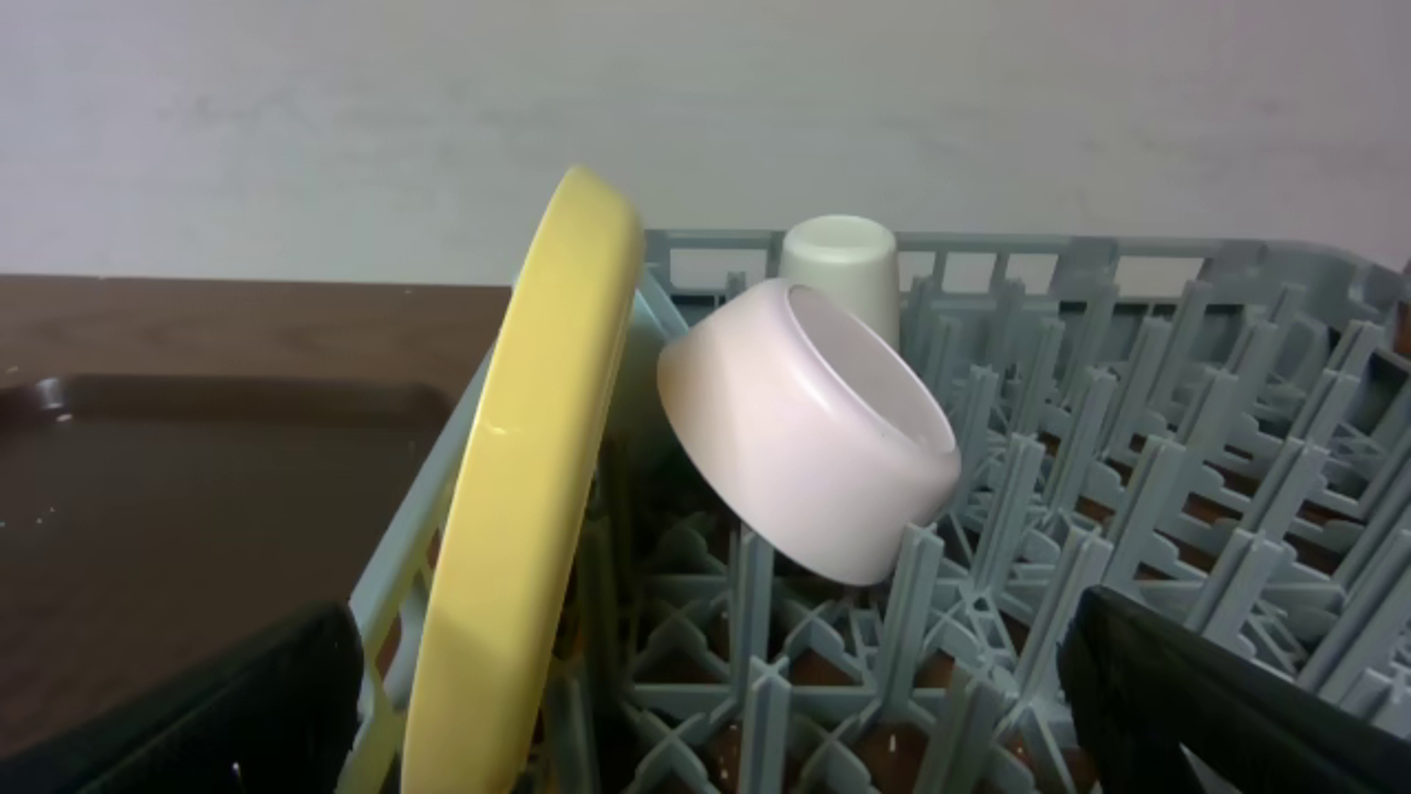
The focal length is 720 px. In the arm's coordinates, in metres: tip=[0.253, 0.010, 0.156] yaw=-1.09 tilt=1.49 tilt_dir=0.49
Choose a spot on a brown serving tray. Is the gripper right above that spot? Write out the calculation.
Brown serving tray: pixel (203, 492)
Going straight down, the gripper lands: below the image
Gap right in the image ~ -0.266 m
Gap up in the image ~ 0.232 m
Image right, in the arm's axes = (cos(yaw), sin(yaw)) = (cos(-1.09), sin(-1.09)) = (0.462, -0.887)
Image up, in the arm's axes = (-sin(yaw), cos(yaw)) = (0.887, 0.462)
Move = gap right * image right + gap up * image up = -0.266 * (0.462, -0.887) + 0.232 * (0.887, 0.462) = (0.083, 0.343) m
New position = tip + move = (0.253, 0.010) + (0.083, 0.343) = (0.336, 0.353) m
Distance to move = sqrt(0.083**2 + 0.343**2) = 0.353 m
Lined up (within 0.02 m)? 0.353 >= 0.02, so no
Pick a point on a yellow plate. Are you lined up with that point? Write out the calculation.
Yellow plate: pixel (536, 431)
Going straight down, the gripper lands: below the image
Gap right in the image ~ -0.030 m
Gap up in the image ~ 0.044 m
Image right, in the arm's axes = (cos(yaw), sin(yaw)) = (cos(-1.09), sin(-1.09)) = (0.462, -0.887)
Image up, in the arm's axes = (-sin(yaw), cos(yaw)) = (0.887, 0.462)
Move = gap right * image right + gap up * image up = -0.030 * (0.462, -0.887) + 0.044 * (0.887, 0.462) = (0.025, 0.047) m
New position = tip + move = (0.253, 0.010) + (0.025, 0.047) = (0.278, 0.057) m
Distance to move = sqrt(0.025**2 + 0.047**2) = 0.053 m
Lined up (within 0.02 m)? 0.053 >= 0.02, so no
